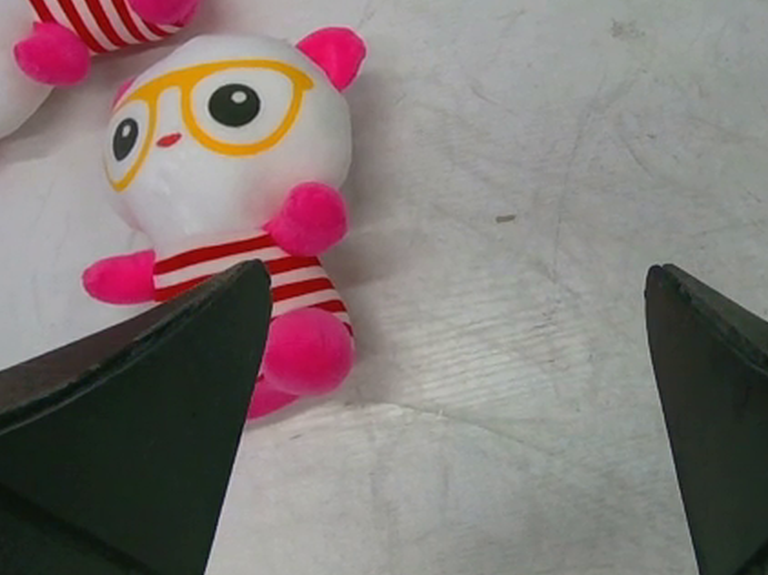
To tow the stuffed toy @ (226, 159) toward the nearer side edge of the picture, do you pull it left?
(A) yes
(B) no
(A)

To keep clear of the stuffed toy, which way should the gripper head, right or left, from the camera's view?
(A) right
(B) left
(A)

